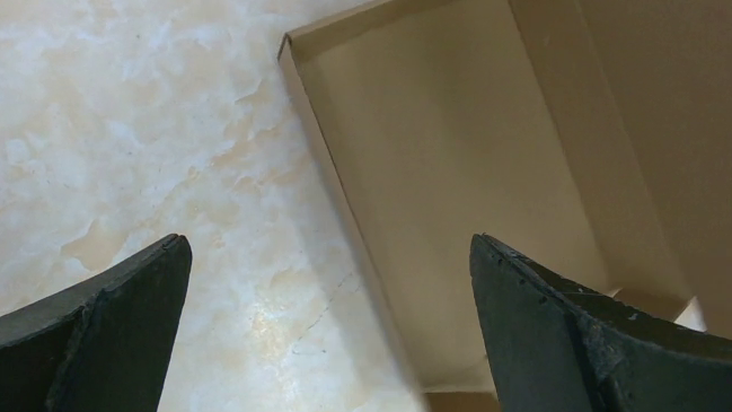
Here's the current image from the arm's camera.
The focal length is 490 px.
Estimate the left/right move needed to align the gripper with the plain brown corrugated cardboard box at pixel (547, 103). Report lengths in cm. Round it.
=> right 17 centimeters
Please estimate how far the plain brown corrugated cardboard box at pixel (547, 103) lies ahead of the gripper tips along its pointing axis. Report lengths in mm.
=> 209 millimeters
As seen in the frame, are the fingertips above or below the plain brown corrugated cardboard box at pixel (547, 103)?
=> below
